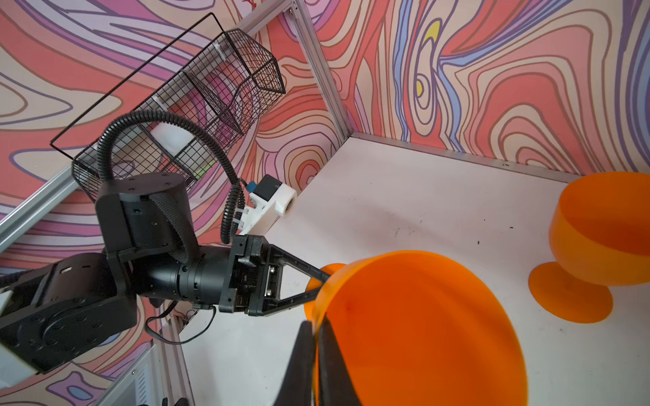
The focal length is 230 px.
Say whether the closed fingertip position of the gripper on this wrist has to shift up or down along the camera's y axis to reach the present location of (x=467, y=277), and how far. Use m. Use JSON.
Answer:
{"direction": "up", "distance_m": 0.018}

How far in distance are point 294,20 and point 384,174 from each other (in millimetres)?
419

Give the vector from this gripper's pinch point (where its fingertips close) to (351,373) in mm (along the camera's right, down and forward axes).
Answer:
(23, 38, 32)

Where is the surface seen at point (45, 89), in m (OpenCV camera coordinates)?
(-0.427, -0.173, 0.365)

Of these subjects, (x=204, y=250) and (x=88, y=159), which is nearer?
(x=204, y=250)

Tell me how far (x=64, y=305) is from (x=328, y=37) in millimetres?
653

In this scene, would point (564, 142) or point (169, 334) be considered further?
point (169, 334)

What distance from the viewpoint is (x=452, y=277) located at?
112 mm

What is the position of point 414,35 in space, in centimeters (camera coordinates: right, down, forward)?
(19.5, -29.7, 43.0)

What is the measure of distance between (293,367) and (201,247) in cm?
21.0

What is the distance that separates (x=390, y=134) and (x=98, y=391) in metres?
0.986

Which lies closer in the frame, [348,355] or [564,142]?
[348,355]

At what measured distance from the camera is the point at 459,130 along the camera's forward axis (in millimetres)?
496

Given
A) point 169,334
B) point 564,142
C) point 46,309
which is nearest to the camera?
point 46,309

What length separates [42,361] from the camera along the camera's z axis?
0.581 feet

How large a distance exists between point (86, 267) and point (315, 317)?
0.772 ft

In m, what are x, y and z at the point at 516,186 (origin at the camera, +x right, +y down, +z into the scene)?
(0.371, -0.029, 0.411)

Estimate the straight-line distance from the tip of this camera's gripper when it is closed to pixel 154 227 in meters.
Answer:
0.174

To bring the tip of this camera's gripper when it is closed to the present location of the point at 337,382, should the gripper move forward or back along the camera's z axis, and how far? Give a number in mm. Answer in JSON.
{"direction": "back", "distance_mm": 32}

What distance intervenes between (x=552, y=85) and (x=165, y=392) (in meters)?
0.882

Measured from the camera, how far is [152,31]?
1.375 feet

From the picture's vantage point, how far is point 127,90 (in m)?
0.422

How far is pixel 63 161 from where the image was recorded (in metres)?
0.400

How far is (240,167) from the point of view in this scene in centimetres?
61.0

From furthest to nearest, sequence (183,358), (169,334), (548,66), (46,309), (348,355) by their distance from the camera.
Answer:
(169,334)
(183,358)
(548,66)
(46,309)
(348,355)

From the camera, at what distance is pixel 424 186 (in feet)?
1.627

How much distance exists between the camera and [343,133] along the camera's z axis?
764 mm
